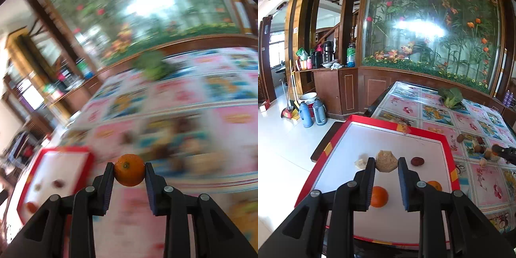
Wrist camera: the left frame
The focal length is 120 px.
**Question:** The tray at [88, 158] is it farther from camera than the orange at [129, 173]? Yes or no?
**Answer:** Yes

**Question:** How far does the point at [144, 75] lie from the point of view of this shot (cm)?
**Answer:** It's roughly 36.8 cm from the lens.

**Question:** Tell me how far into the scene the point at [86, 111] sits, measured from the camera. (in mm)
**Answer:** The point at [86, 111] sits about 454 mm away.

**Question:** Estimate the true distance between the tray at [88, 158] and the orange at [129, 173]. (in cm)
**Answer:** It's about 15.2 cm.

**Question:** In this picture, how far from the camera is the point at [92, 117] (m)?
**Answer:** That's 0.396 m.

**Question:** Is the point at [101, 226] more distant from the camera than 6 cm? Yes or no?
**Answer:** Yes

